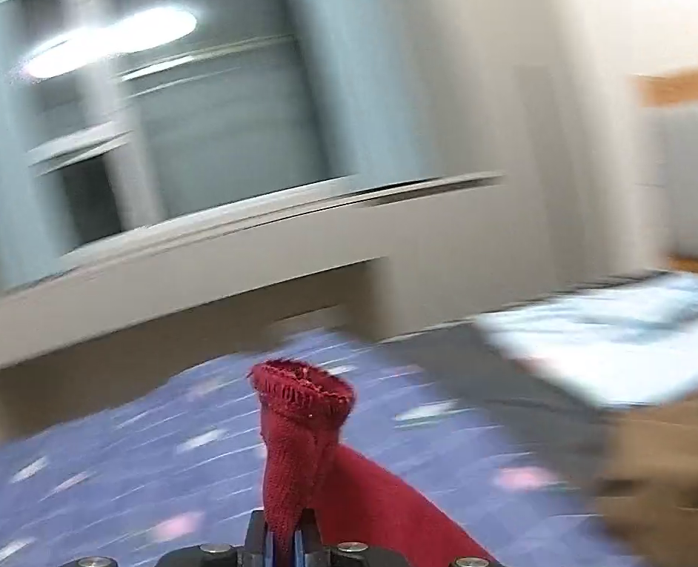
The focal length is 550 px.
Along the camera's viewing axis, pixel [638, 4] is 160 centimetres out.
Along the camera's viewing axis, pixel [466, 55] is 179 centimetres out.
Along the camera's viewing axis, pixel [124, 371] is 168 centimetres out.
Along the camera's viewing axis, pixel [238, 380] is 102 centimetres out.
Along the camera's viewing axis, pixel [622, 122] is 187 centimetres out.
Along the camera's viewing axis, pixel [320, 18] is 210 centimetres out.
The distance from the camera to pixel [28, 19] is 196 centimetres.
